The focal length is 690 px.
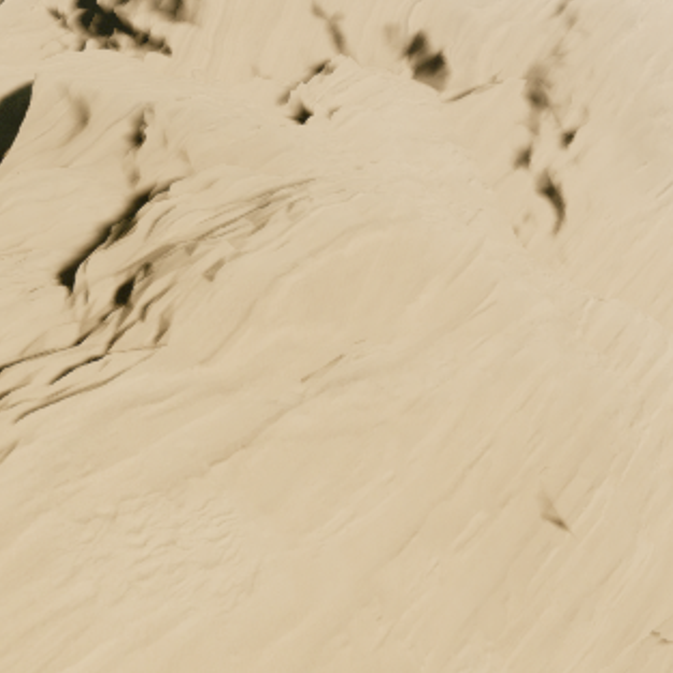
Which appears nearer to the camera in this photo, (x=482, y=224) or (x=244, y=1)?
(x=482, y=224)

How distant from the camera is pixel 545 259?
30965 mm

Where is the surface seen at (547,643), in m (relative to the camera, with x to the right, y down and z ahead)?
(6.91, 9.89, 22.05)

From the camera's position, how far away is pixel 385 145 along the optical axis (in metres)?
28.1

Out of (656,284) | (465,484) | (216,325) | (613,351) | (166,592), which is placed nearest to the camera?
(166,592)

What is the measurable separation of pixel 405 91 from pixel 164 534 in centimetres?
2398

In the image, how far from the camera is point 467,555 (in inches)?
868

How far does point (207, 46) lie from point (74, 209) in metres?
13.4

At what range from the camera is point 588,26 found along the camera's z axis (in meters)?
31.6

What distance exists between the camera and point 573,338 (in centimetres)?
2580

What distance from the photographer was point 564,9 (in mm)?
32588

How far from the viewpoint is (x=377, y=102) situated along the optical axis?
1216 inches

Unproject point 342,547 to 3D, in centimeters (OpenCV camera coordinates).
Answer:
(31, 519, 1778)

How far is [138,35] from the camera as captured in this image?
36089mm

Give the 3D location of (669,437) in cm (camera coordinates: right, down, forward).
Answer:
(1284, 390, 2490)

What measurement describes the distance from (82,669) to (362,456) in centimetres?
794

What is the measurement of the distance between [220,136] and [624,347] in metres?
17.6

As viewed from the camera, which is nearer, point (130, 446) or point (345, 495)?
point (130, 446)

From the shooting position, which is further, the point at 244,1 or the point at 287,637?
the point at 244,1

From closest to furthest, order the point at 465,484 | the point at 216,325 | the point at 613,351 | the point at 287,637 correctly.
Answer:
the point at 287,637, the point at 216,325, the point at 465,484, the point at 613,351

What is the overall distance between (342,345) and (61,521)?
8.37 metres

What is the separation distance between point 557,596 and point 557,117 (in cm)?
2224

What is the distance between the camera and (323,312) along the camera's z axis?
1952 centimetres
